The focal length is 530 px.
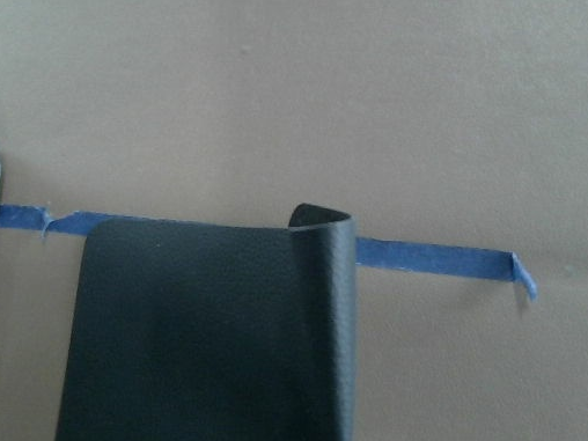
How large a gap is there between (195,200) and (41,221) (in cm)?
6.8

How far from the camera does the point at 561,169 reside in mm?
180

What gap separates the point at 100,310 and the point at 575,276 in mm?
170

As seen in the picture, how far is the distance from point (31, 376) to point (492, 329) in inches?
6.82

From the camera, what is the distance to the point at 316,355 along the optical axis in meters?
0.167

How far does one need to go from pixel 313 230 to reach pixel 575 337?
0.300 ft

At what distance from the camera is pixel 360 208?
192mm

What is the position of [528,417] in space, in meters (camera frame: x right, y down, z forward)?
(0.074, 0.062, 0.170)

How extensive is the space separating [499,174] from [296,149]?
0.072 meters

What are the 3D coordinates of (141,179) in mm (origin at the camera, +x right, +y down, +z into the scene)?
(-61, -16, 214)

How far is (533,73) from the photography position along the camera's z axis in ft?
0.613

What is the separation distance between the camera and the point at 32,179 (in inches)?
8.85

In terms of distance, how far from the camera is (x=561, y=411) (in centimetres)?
16.8

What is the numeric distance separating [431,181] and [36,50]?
18.0 centimetres

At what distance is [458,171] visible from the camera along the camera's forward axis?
0.612 feet

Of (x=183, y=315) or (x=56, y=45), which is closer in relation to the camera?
(x=183, y=315)

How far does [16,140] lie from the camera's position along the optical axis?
0.754 ft

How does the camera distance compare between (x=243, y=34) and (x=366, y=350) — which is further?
(x=243, y=34)

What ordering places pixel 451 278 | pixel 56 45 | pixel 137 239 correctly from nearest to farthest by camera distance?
pixel 451 278, pixel 137 239, pixel 56 45

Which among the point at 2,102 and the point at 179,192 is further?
the point at 2,102

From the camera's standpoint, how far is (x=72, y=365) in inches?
8.10

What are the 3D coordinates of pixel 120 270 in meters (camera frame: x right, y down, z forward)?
(-0.067, 0.019, 0.207)

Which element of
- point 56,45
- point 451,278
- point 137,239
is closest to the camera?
point 451,278
